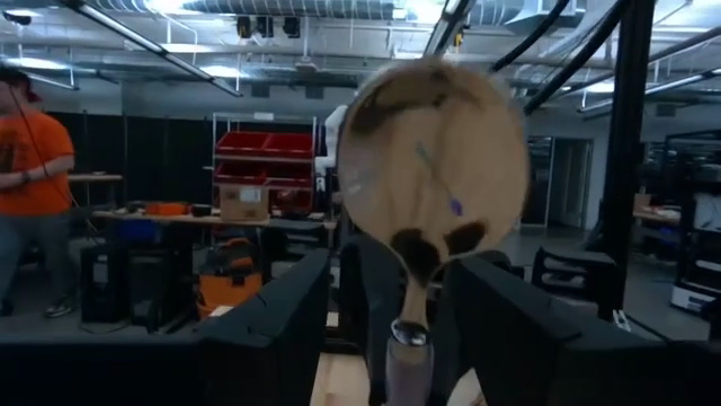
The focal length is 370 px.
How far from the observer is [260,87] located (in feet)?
16.253

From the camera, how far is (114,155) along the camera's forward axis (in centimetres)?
426.9

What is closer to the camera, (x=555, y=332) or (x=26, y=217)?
(x=555, y=332)

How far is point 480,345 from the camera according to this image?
86 mm

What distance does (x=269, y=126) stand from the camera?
4616mm

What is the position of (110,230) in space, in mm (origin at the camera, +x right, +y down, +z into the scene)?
(-2014, 196, 2891)

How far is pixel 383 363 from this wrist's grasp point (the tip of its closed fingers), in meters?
0.049

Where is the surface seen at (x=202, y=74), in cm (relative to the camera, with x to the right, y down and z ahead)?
(-213.8, -174.5, 482.9)

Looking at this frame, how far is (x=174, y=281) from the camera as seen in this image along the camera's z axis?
2.638 meters

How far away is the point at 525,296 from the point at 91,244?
3.443m

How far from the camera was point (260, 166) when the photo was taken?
364.4cm

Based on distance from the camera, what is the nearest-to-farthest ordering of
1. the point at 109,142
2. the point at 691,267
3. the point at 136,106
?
the point at 691,267, the point at 109,142, the point at 136,106

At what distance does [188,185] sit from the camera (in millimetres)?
4259

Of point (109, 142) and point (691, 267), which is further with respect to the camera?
point (109, 142)

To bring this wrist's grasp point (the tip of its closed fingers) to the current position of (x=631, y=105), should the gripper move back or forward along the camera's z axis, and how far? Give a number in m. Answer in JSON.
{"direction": "forward", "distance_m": 0.482}

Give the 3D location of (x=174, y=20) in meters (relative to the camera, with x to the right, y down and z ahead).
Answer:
(-2.250, -2.207, 4.308)

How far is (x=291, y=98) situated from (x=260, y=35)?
85.4 centimetres

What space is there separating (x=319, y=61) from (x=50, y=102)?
143.88 inches

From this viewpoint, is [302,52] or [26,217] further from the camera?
[302,52]

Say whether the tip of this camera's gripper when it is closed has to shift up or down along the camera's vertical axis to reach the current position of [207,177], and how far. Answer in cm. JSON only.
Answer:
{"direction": "up", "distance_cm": 35.4}

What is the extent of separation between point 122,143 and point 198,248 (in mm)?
2152

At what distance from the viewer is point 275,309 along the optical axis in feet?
0.223

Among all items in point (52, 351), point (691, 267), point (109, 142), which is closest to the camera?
point (52, 351)

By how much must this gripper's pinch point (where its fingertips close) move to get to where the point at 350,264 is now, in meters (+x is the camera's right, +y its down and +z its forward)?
(-0.016, 0.011, 0.081)

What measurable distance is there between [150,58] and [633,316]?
604.0cm

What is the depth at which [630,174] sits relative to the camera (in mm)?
597

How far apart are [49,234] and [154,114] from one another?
2.752m
